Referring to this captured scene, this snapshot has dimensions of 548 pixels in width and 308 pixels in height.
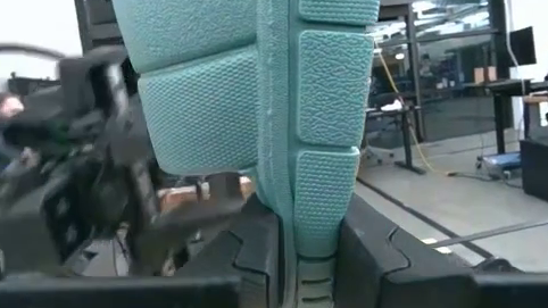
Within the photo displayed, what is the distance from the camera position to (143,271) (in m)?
0.243

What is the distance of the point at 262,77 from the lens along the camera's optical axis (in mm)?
78

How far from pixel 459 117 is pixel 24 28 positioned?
5.139 metres

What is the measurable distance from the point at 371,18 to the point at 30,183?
0.214m

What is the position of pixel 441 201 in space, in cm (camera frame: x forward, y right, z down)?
(341.6, 154.2, 43.4)

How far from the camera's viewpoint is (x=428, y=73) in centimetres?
478.7

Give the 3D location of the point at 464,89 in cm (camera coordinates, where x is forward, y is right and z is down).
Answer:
(479.9, 251.0, -85.7)

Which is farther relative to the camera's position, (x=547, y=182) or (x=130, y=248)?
(x=547, y=182)

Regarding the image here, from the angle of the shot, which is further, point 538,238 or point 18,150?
point 538,238

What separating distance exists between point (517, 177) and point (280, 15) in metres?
4.301

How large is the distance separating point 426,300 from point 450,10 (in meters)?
5.455

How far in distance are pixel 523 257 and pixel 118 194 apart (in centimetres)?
266.0

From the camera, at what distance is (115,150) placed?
22.3 centimetres

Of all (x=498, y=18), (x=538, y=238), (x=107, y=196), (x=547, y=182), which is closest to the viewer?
(x=107, y=196)

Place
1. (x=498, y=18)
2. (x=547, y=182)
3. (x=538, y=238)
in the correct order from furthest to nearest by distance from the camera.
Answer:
(x=498, y=18) → (x=547, y=182) → (x=538, y=238)

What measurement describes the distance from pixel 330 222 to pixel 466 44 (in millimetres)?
5427

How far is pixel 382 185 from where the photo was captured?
13.596 ft

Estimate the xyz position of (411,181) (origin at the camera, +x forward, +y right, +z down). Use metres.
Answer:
(4.138, 1.528, 0.298)

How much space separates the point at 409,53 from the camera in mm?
4747

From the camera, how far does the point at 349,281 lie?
0.075 metres

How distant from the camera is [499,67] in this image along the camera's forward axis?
3.994 metres

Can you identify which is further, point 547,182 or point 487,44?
point 487,44

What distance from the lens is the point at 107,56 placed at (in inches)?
8.87
